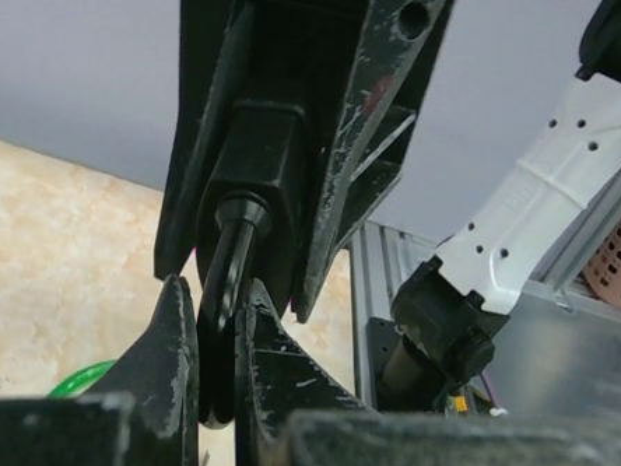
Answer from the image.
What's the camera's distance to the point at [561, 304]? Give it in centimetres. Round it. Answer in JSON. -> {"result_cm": 88}
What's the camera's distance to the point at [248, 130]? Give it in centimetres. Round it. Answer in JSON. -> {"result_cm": 15}
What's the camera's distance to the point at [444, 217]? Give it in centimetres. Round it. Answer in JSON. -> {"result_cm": 87}
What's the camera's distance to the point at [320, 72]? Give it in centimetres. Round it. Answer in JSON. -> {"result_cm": 18}
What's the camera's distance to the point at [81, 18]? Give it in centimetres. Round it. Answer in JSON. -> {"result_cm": 72}
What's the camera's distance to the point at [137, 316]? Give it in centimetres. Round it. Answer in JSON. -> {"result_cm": 58}
